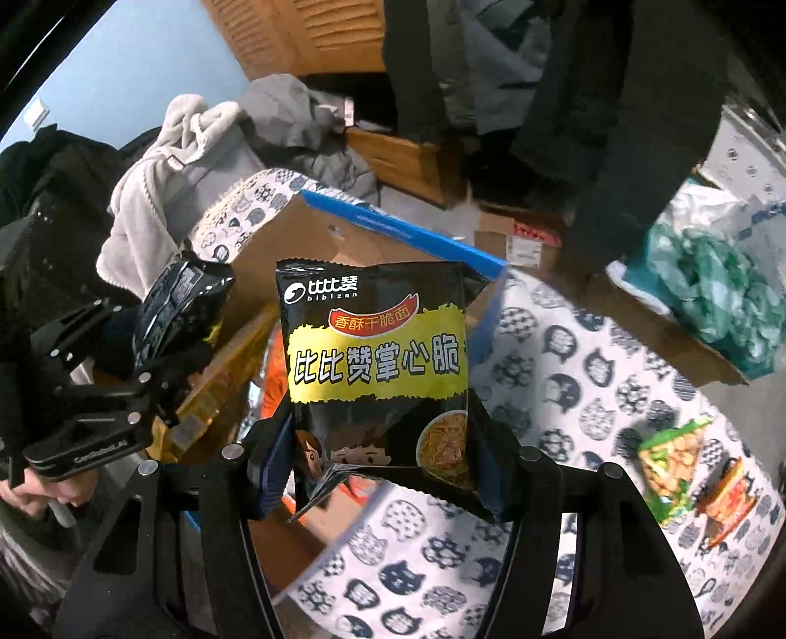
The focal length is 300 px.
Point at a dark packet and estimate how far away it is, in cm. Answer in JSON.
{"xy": [375, 342], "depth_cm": 9.7}
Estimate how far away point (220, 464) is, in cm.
6.6
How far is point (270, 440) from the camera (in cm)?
7.9
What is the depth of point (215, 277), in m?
0.152
